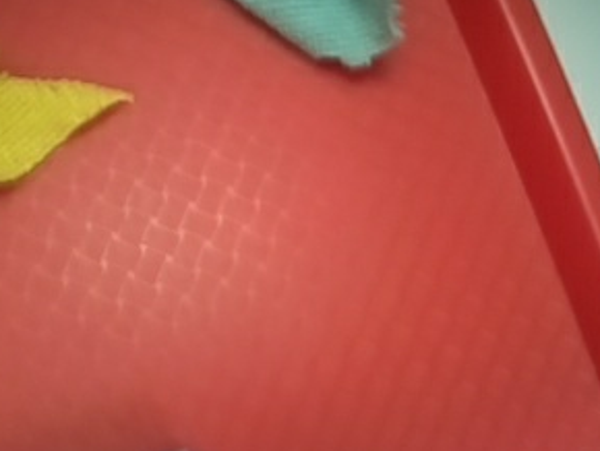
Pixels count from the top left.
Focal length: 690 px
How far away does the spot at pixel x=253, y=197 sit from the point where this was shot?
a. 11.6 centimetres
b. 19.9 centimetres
b. 19.9 centimetres
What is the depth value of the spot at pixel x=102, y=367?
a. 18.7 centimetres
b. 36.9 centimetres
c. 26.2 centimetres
a. 18.7 centimetres
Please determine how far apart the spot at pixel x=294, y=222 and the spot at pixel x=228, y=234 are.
1.9 centimetres
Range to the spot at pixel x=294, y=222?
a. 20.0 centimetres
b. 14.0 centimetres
a. 20.0 centimetres
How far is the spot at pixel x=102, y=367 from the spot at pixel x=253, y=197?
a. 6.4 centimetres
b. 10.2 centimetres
a. 6.4 centimetres
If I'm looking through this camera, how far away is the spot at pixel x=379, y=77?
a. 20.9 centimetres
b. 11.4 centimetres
a. 20.9 centimetres
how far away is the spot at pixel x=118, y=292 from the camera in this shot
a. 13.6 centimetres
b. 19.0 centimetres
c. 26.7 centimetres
b. 19.0 centimetres
